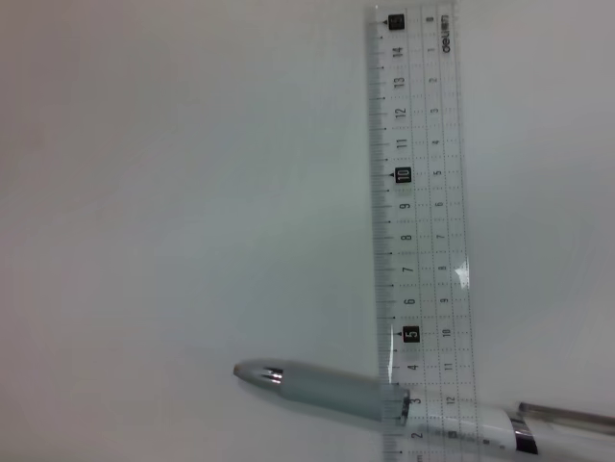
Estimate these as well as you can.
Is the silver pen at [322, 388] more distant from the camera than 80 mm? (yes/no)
Yes

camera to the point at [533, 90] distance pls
About 184 mm

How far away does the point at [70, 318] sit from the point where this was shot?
About 198 mm

